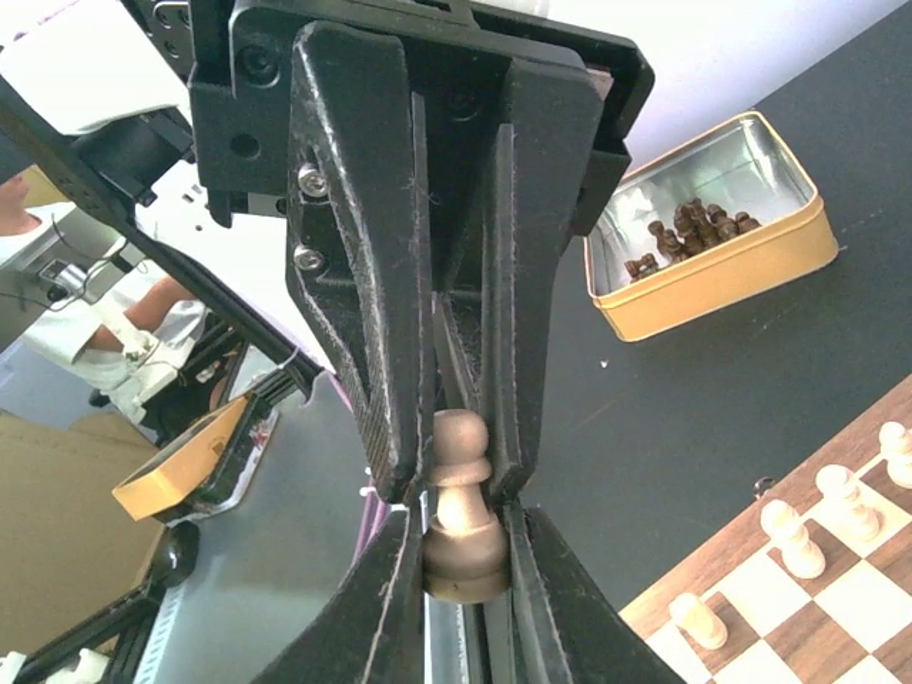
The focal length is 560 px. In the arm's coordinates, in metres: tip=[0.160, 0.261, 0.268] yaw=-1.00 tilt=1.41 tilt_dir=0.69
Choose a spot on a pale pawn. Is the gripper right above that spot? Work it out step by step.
Pale pawn: at (894, 435)
Going straight down, the gripper lands at: (466, 537)
Offset right in the picture ~ 0.102 m
Offset up in the picture ~ 0.122 m
Picture right, in the arm's axes = (cos(yaw), sin(yaw)) = (cos(-1.00), sin(-1.00)) = (0.540, -0.841)
Picture up, in the arm's axes = (-sin(yaw), cos(yaw)) = (0.841, 0.540)
Move = offset right * picture right + offset up * picture up = 0.102 * (0.540, -0.841) + 0.122 * (0.841, 0.540) = (0.158, -0.020) m
Target = tip + move = (0.160, 0.261) + (0.158, -0.020) = (0.318, 0.241) m
Length of the move = sqrt(0.158**2 + (-0.020)**2) = 0.159 m
Lined up (within 0.02 m)? 0.159 >= 0.02, so no
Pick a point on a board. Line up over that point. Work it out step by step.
Board: at (831, 627)
Going straight down, the gripper lands at: (466, 537)
Offset right in the picture ~ 0.039 m
Offset up in the picture ~ 0.069 m (as if seen from straight overhead; perspective puts the point's pixel below the landing spot)
Picture right, in the arm's axes = (cos(yaw), sin(yaw)) = (cos(-1.00), sin(-1.00)) = (0.540, -0.841)
Picture up, in the arm's axes = (-sin(yaw), cos(yaw)) = (0.841, 0.540)
Move = offset right * picture right + offset up * picture up = 0.039 * (0.540, -0.841) + 0.069 * (0.841, 0.540) = (0.079, 0.004) m
Target = tip + move = (0.160, 0.261) + (0.079, 0.004) = (0.239, 0.265) m
Length of the move = sqrt(0.079**2 + 0.004**2) = 0.079 m
Lined up to begin with (within 0.02 m)? 0.079 >= 0.02, so no
